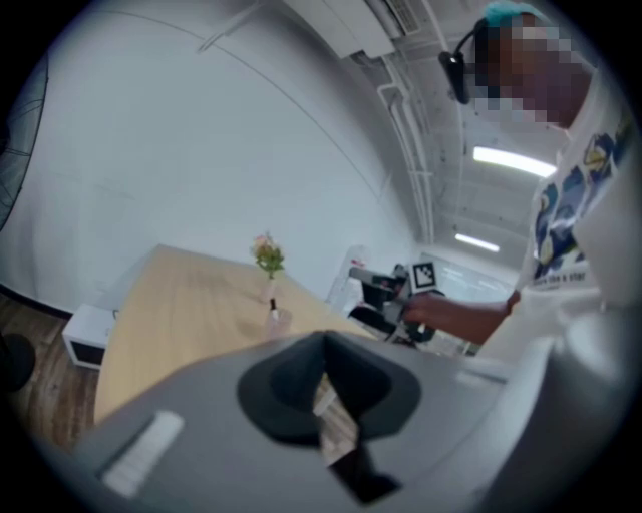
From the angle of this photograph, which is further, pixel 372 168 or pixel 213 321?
pixel 372 168

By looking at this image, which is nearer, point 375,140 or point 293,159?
point 293,159

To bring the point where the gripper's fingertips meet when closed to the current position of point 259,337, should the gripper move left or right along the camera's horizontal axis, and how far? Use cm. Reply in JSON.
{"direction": "left", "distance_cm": 20.8}

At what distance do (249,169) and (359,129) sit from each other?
148.0cm

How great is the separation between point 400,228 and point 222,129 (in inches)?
147.56

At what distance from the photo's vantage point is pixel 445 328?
0.24 metres

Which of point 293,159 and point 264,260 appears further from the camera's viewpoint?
point 293,159

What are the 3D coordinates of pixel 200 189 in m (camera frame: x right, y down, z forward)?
(-0.763, -0.417, 0.752)

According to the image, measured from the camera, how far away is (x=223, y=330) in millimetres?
382

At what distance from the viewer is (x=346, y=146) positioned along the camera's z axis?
1.47 meters

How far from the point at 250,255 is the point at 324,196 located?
923 mm

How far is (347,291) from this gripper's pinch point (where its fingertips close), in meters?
1.89

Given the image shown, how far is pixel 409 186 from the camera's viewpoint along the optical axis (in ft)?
10.46

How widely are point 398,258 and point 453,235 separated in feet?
9.18

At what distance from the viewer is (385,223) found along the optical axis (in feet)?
8.84

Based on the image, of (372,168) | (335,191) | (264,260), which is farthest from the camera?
(372,168)

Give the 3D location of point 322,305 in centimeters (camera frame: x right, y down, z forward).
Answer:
(0.4, 31.3, 93.8)

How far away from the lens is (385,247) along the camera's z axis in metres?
3.02

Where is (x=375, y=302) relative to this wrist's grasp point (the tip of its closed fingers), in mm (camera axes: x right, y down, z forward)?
(127, 62, 249)

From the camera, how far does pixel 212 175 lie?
77.4 cm

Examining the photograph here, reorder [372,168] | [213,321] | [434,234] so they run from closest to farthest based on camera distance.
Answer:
[213,321] < [372,168] < [434,234]

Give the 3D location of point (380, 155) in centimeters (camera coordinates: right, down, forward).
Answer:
(89.5, -153.6, 197.3)

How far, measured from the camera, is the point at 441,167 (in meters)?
2.70

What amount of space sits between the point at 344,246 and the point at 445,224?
4849 millimetres

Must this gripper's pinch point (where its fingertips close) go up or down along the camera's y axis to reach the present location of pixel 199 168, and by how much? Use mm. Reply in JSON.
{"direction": "up", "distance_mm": 594}

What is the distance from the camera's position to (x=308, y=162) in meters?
1.23

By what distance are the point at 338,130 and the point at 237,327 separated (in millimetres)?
1849
